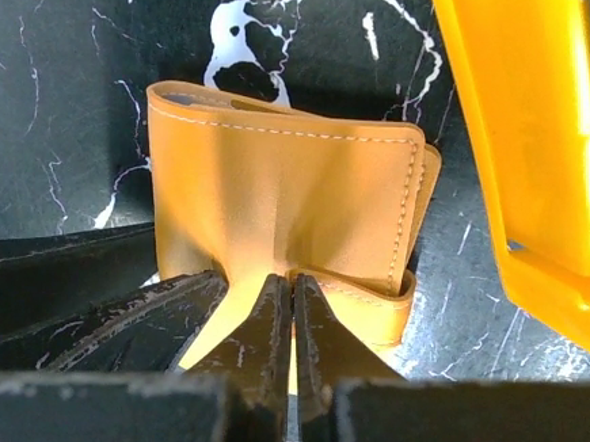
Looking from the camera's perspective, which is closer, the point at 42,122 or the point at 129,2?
the point at 129,2

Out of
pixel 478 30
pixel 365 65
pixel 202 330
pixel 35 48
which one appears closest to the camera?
pixel 478 30

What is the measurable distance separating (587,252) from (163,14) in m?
0.113

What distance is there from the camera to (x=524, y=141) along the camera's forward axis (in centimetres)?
9.2

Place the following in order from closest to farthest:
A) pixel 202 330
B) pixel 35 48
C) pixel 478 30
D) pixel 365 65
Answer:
1. pixel 478 30
2. pixel 365 65
3. pixel 35 48
4. pixel 202 330

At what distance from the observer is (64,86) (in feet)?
0.514

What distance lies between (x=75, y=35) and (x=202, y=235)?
65 mm

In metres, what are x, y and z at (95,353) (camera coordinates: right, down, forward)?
(-0.046, 0.030, 0.122)

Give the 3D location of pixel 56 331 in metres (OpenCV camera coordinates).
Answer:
(-0.053, 0.025, 0.119)

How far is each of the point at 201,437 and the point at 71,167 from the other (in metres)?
0.159

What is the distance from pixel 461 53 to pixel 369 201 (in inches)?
2.16

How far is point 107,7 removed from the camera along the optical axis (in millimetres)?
139

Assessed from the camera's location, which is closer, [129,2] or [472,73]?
[472,73]

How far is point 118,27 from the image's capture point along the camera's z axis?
14.2cm

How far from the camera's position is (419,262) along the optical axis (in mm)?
159

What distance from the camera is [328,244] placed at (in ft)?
0.487

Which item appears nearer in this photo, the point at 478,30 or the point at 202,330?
the point at 478,30

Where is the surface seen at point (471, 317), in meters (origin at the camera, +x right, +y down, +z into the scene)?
(0.055, 0.030, 0.166)

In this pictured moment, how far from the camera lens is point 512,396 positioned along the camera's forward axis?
34mm

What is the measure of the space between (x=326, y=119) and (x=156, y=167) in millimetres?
51

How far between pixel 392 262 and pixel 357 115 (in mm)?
41

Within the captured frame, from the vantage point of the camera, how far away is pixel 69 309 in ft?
0.508

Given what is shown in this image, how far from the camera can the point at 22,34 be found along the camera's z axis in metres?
0.151
